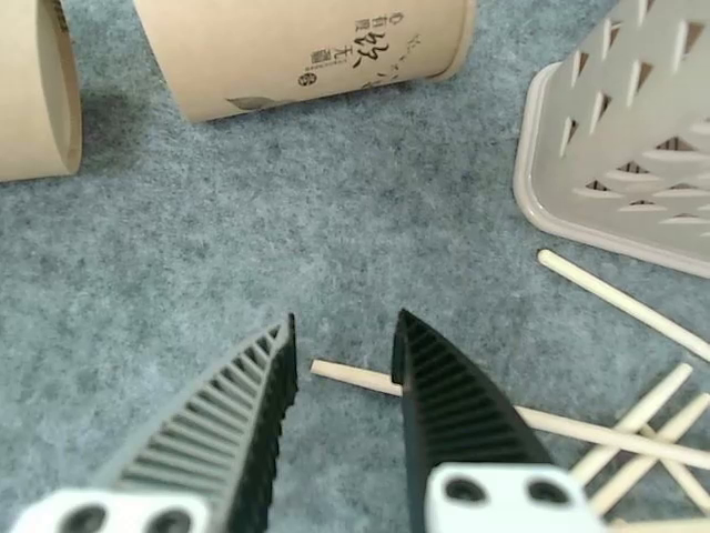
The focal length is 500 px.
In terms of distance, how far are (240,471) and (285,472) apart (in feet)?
0.286

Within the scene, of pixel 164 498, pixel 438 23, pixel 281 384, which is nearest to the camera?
pixel 164 498

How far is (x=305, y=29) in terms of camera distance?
0.502 ft

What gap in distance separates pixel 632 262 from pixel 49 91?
0.211 metres

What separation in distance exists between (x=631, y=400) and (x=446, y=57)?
13.9 centimetres

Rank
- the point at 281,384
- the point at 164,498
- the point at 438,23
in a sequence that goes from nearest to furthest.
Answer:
the point at 164,498, the point at 281,384, the point at 438,23

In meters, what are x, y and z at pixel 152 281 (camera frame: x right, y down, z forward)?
(-0.072, 0.004, 0.179)

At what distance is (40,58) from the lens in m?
0.145

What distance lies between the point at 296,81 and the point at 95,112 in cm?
8.2

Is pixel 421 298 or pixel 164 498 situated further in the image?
pixel 421 298

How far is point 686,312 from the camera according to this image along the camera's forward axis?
188 millimetres

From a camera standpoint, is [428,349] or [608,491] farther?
[608,491]

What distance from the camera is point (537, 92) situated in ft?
0.675

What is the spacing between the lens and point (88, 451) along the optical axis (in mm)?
161

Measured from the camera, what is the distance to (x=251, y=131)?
7.72 inches

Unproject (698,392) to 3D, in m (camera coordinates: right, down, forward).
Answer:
(0.122, 0.043, 0.178)

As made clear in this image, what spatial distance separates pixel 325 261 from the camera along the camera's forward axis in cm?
18.6

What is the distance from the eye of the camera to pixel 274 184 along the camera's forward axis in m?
0.192

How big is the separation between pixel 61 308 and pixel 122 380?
0.034m

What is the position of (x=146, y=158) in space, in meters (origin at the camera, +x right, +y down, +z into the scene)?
(-0.078, -0.042, 0.189)

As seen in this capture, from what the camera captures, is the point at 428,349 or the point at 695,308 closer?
the point at 428,349

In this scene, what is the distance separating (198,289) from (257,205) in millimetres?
38

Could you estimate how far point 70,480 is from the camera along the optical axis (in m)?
0.160
